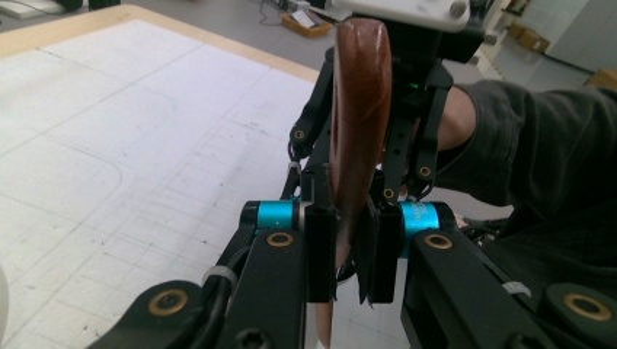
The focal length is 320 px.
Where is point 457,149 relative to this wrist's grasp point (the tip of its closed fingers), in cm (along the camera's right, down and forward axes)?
(10.6, -2.7, 13.2)

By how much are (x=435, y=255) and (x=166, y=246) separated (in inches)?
9.18

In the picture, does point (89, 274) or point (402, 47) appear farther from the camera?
point (89, 274)

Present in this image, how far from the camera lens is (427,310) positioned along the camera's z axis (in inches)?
2.73

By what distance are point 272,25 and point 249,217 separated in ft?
9.69

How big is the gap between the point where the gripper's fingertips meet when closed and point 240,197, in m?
0.21

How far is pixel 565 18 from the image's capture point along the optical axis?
3.71 m

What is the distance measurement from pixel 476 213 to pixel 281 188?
1.43 m

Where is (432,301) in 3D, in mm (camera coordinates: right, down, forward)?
(24, 25, 61)

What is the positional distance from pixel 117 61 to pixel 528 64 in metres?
4.53

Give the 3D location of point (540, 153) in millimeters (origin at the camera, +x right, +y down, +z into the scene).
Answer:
(195, -17, 264)

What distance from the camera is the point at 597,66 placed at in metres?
3.62

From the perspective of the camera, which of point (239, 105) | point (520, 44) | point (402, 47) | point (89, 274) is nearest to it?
point (402, 47)

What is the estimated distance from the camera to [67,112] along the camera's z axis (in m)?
0.33

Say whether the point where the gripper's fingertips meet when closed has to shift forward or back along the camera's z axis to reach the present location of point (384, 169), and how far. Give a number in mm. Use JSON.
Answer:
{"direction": "forward", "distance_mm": 47}

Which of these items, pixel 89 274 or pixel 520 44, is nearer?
pixel 89 274

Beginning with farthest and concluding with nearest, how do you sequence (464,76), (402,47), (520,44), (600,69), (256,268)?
(520,44), (600,69), (464,76), (402,47), (256,268)

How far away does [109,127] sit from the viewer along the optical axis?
33.1 centimetres

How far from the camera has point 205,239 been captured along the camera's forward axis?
26.2 cm

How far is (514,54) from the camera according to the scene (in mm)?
3929

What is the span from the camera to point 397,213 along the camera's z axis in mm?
79

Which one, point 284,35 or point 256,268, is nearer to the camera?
point 256,268

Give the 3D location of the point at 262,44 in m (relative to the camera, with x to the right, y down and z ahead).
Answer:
(-0.342, -0.963, 2.340)

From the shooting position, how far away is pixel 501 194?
272 mm

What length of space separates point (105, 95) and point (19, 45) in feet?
0.58

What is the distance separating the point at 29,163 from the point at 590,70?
505.7 centimetres

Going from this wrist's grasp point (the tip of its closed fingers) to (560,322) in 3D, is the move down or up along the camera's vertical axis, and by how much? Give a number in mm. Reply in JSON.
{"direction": "down", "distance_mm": 17}
